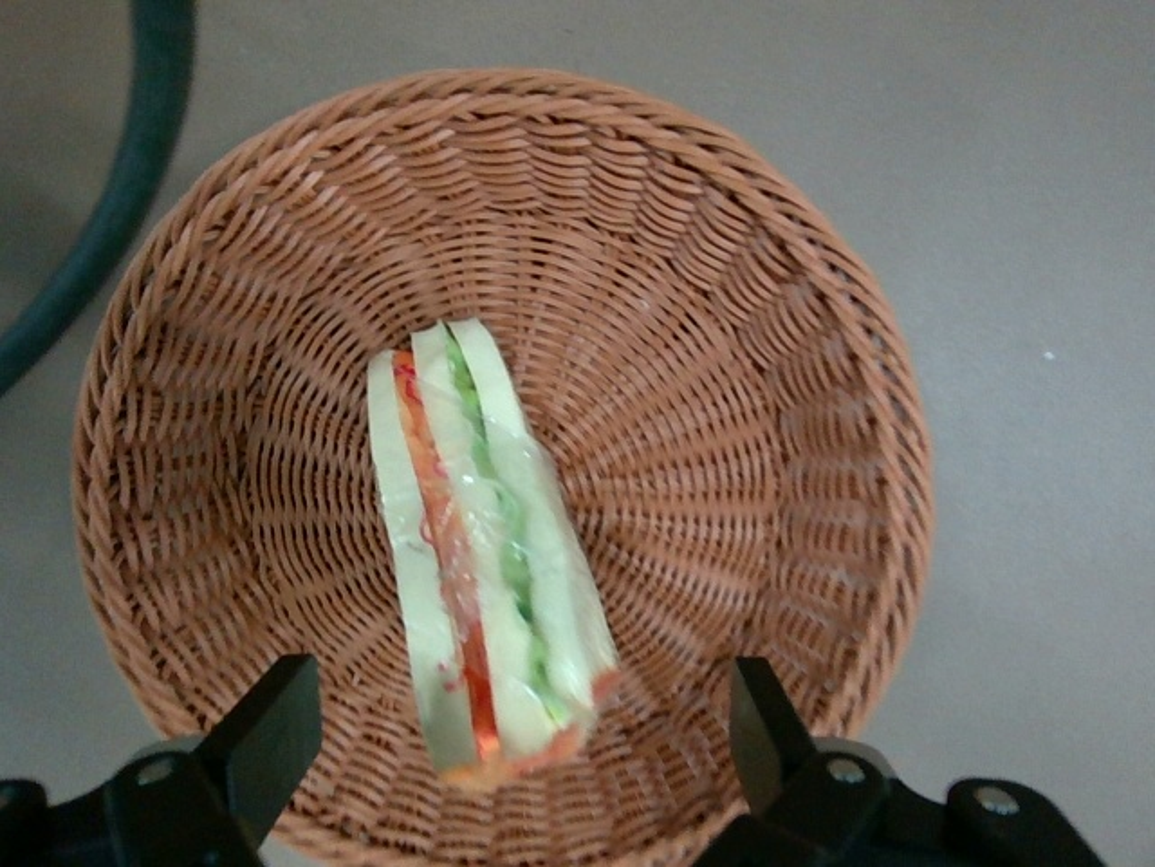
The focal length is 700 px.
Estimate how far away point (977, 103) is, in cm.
26.5
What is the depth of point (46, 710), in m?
0.311
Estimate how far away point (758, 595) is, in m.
0.283
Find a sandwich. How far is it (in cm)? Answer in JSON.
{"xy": [484, 551], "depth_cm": 19.9}
